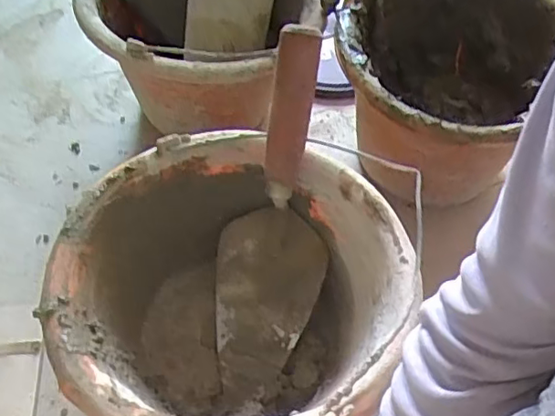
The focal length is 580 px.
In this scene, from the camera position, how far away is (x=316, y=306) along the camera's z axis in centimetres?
48.8

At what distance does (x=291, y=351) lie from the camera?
486mm

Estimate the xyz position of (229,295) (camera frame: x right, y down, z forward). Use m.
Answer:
(-0.040, 0.074, 0.492)

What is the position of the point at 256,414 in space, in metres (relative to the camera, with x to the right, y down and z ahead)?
(-0.016, 0.161, 0.453)

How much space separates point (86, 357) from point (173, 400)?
12.1 cm

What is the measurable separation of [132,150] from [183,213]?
0.19 m

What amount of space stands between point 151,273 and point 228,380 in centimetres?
11.1

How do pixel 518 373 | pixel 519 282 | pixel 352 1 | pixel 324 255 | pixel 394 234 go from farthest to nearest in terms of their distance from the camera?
pixel 352 1 → pixel 324 255 → pixel 394 234 → pixel 518 373 → pixel 519 282

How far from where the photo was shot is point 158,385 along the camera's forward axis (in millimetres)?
468

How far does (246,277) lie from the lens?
493 mm

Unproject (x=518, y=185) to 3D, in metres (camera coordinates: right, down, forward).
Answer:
(0.107, -0.010, 0.257)

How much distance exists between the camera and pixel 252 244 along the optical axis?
49.1cm

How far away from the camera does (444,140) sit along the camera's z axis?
0.49 m

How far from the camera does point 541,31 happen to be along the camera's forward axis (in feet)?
2.12

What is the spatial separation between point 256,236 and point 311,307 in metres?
0.07

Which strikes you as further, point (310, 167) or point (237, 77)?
point (237, 77)

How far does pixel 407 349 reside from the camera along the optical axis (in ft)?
1.07

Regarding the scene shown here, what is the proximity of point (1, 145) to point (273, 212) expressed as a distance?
34.4cm

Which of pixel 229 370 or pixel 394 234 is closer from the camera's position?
pixel 394 234

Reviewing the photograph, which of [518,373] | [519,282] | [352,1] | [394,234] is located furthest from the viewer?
[352,1]

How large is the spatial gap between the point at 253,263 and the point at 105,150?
0.831 feet

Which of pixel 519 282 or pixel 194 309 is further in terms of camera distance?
pixel 194 309

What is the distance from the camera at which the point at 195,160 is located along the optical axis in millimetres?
464
